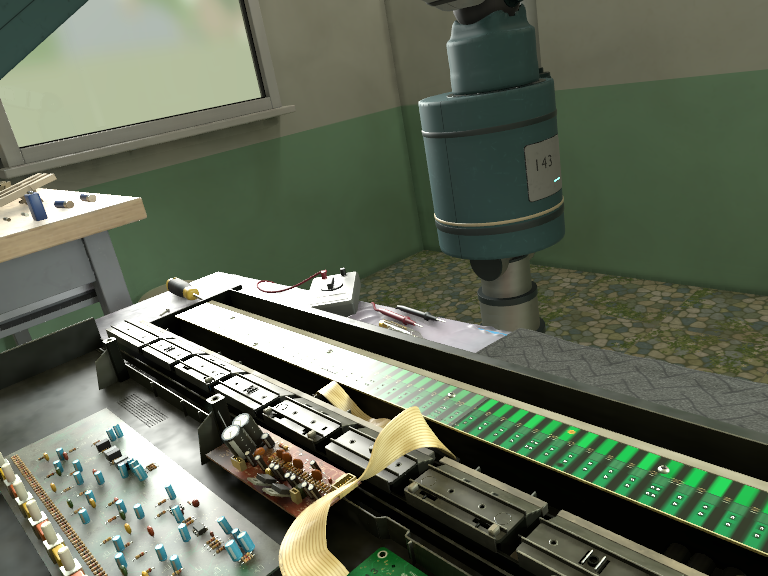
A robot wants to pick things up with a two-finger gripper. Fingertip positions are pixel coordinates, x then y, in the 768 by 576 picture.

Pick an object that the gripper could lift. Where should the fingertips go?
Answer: [[119, 487], [150, 458]]

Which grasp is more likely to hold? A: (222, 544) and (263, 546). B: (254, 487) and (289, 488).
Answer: A

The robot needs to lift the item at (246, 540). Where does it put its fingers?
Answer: [[217, 548], [265, 547]]

